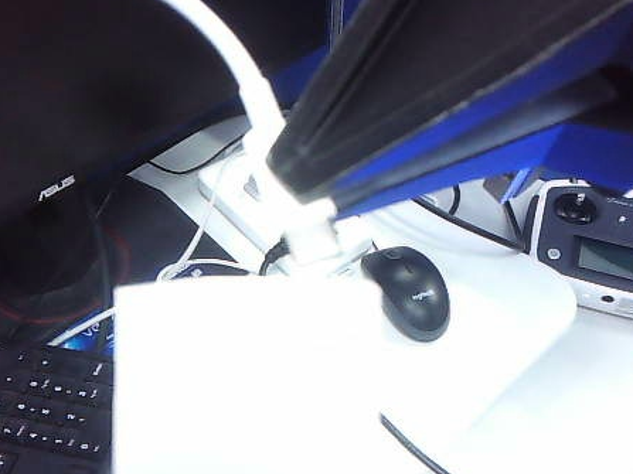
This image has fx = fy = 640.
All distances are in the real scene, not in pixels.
Give me the direct distance from the spot at pixel (472, 265) to the spot at pixel (363, 45). A rough figure will do. Reply in plain English. -> About 55 centimetres apart.
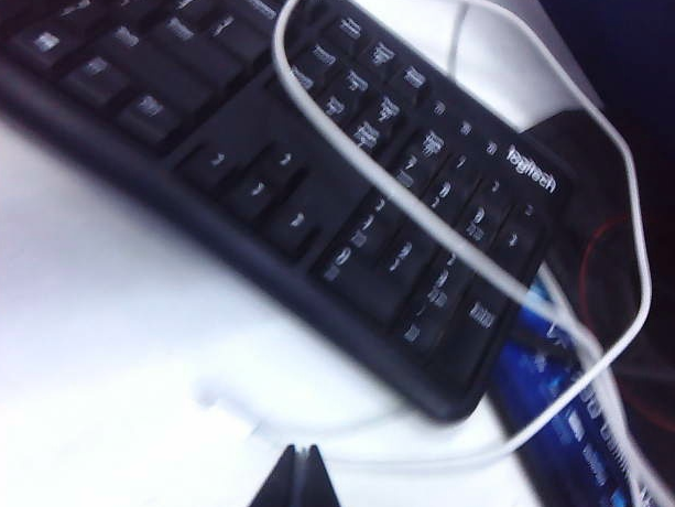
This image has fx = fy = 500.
Give me the direct distance from the spot at pixel (544, 13) to the spot at pixel (31, 495). A rough figure will do. Reply in plain English. -> About 38 centimetres apart.
